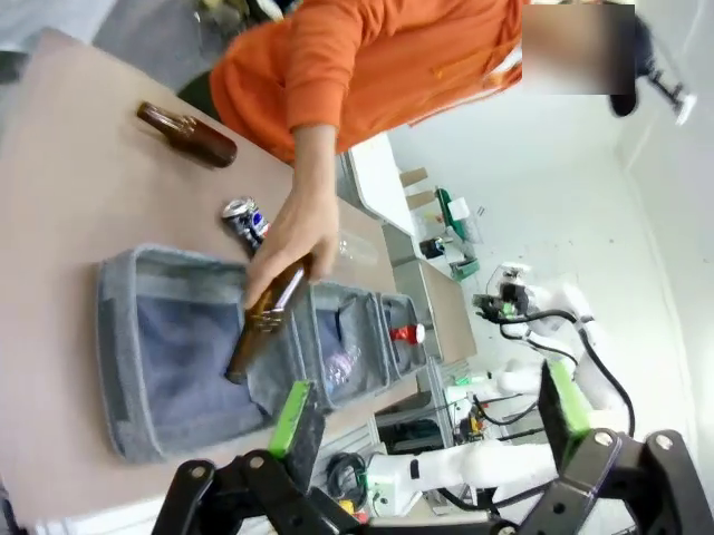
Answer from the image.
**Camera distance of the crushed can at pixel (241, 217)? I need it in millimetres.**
634

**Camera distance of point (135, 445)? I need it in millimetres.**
337

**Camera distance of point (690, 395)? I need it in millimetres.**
2819

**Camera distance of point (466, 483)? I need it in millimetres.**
953

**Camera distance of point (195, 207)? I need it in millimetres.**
586

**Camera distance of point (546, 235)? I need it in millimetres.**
3788

